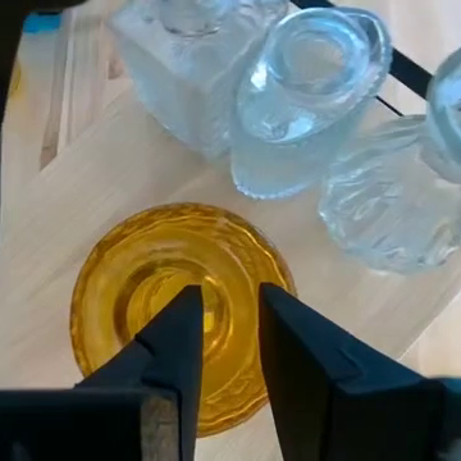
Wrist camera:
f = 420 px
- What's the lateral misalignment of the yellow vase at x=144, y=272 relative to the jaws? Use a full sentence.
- To be in line with the yellow vase at x=144, y=272, the fingertips should slide 2.4 centimeters left.
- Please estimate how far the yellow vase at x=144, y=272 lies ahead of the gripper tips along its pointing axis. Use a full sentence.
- To be level with the yellow vase at x=144, y=272, the gripper must still advance 1.4 centimeters.
